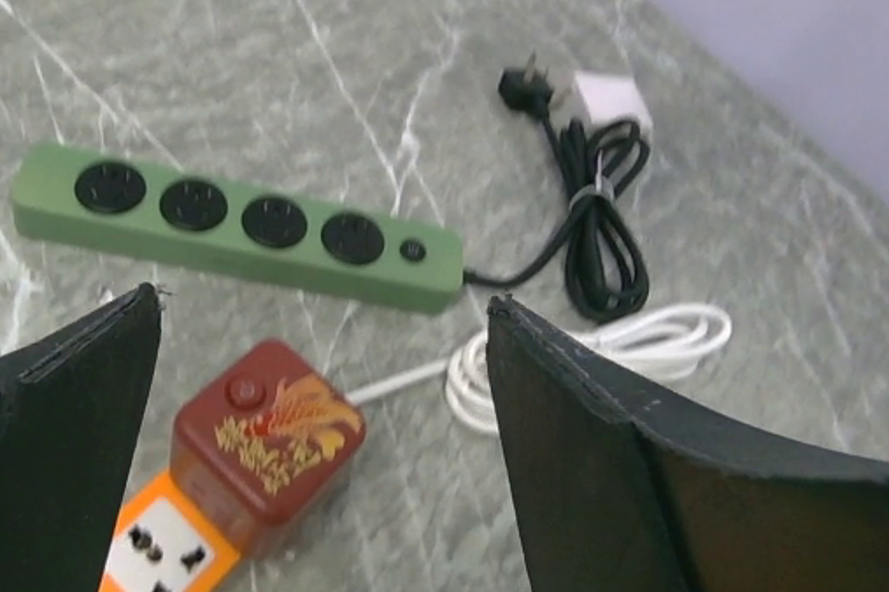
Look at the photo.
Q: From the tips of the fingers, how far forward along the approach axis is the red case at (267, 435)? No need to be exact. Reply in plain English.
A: 2 centimetres in the pointing direction.
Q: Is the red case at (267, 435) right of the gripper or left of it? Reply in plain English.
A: Left!
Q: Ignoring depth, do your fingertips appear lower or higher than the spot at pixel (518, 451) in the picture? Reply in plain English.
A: The fingertips are higher in the picture.
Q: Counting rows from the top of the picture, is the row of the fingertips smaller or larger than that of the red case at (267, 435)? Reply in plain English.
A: The row number is smaller for the fingertips.
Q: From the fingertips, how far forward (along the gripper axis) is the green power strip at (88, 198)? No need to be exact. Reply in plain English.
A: Approx. 16 centimetres.
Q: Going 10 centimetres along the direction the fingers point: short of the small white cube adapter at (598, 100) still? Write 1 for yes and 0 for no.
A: 1
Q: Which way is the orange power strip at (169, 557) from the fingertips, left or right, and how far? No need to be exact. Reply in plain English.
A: 7 centimetres to the left, more or less.
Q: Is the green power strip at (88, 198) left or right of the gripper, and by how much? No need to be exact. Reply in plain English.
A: Something like 13 centimetres to the left.
